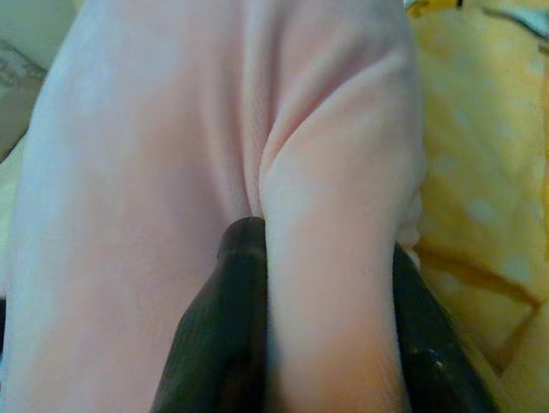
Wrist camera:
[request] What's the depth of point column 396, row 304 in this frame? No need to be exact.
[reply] 64 mm
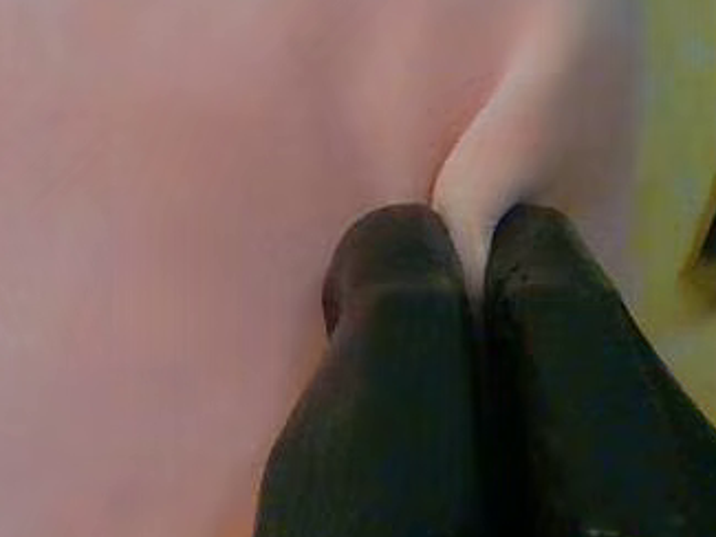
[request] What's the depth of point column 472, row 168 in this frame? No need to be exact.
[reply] 99 mm
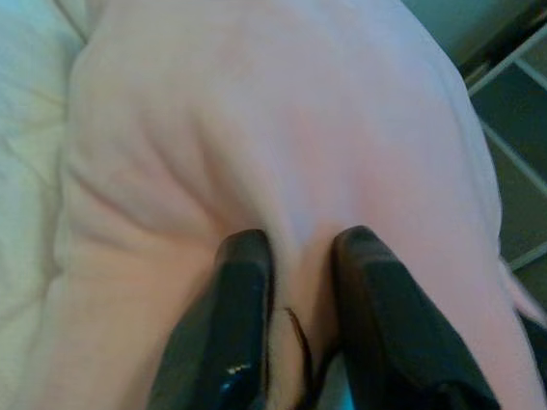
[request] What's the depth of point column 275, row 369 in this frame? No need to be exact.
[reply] 78 mm
